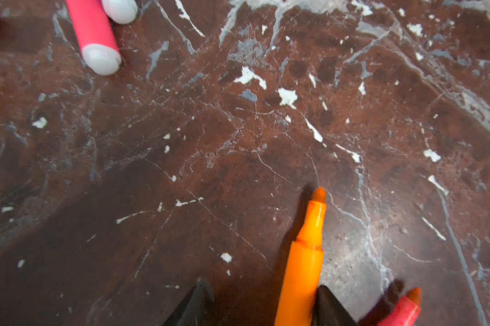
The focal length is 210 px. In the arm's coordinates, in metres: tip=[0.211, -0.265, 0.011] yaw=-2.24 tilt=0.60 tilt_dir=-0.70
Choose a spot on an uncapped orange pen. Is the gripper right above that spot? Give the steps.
Uncapped orange pen: pixel (303, 277)
Going straight down, the gripper lands at: (258, 295)
Gap right in the image ~ 0.019 m
Gap up in the image ~ 0.011 m
Image right, in the arm's axes = (cos(yaw), sin(yaw)) = (cos(-2.24), sin(-2.24)) = (-0.620, -0.784)
Image up, in the arm's axes = (-sin(yaw), cos(yaw)) = (0.784, -0.620)
Move = gap right * image right + gap up * image up = 0.019 * (-0.620, -0.784) + 0.011 * (0.784, -0.620) = (-0.003, -0.022) m
New position = tip + move = (0.211, -0.265) + (-0.003, -0.022) = (0.208, -0.287) m
Distance to move = sqrt((-0.003)**2 + (-0.022)**2) = 0.022 m
Lined up (within 0.02 m)? 0.022 >= 0.02, so no
